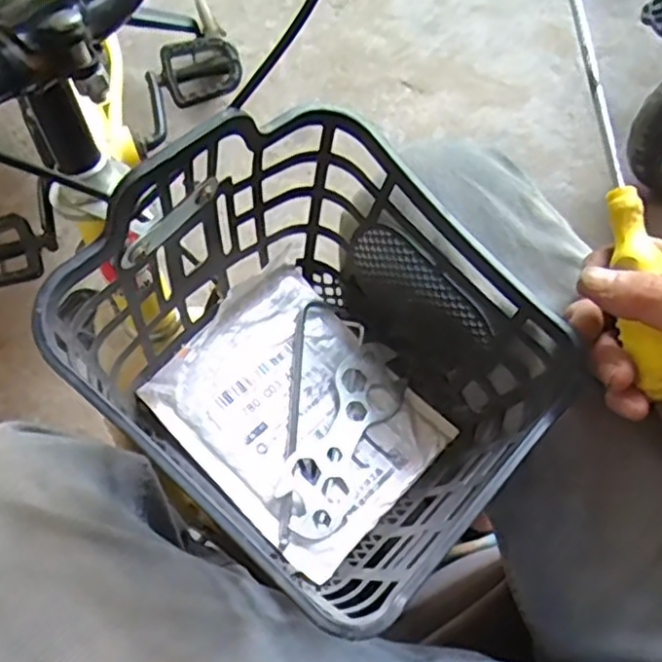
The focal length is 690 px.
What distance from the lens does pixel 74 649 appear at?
30.9cm

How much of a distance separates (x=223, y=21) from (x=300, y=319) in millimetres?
785

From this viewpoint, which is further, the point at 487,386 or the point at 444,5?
the point at 444,5

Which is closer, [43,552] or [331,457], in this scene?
[43,552]

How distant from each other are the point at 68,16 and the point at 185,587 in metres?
0.270

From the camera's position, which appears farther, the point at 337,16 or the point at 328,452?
the point at 337,16

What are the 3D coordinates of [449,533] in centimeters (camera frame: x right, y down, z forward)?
(5.3, 9.1, 31.0)

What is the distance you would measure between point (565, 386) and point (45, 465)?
27.1 cm

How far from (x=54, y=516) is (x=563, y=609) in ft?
0.908

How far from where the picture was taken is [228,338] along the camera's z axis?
1.376 feet

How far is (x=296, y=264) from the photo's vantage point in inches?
17.64

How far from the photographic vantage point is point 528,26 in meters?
1.015

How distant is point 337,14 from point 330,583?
974mm

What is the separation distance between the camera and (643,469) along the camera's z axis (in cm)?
35.9

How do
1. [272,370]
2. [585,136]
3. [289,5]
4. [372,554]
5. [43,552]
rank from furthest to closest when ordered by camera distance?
1. [289,5]
2. [585,136]
3. [272,370]
4. [372,554]
5. [43,552]

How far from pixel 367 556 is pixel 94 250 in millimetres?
215

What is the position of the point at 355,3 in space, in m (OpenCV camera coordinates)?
(0.040, -0.528, 1.109)

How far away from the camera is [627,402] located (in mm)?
327

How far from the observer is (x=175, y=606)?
1.127 feet

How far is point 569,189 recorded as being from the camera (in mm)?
965

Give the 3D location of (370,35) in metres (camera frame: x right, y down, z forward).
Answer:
(0.062, -0.462, 1.075)

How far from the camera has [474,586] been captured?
1.798 feet

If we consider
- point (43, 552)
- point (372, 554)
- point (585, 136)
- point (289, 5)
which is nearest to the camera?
point (43, 552)
